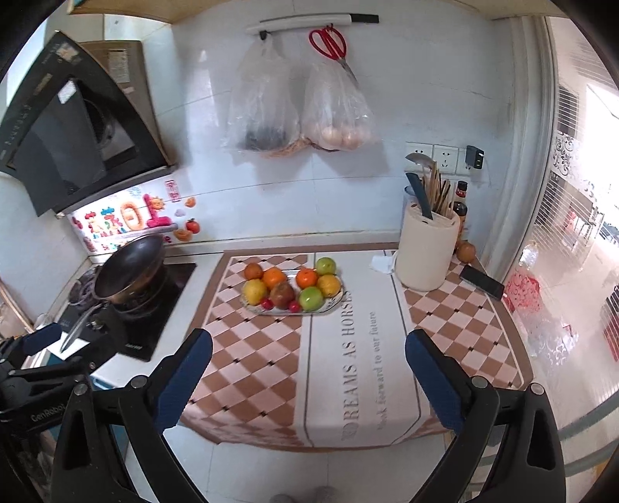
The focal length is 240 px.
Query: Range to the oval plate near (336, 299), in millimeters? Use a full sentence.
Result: From where the picture was taken, the oval plate near (336, 299) is about 598 millimeters away.
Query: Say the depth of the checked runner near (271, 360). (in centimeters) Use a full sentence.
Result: The checked runner near (271, 360) has a depth from the camera of 49.8 centimeters.
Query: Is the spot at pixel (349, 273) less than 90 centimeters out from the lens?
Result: Yes
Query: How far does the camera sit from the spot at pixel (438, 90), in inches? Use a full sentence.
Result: From the viewpoint of this photo, the spot at pixel (438, 90) is 17.5 inches away.
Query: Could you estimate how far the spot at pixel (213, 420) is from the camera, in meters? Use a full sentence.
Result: Seen from the camera, the spot at pixel (213, 420) lies at a depth of 0.406 meters.
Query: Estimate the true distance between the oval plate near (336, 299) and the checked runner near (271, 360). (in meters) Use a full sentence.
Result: The vector from the oval plate near (336, 299) to the checked runner near (271, 360) has a length of 0.221 meters.
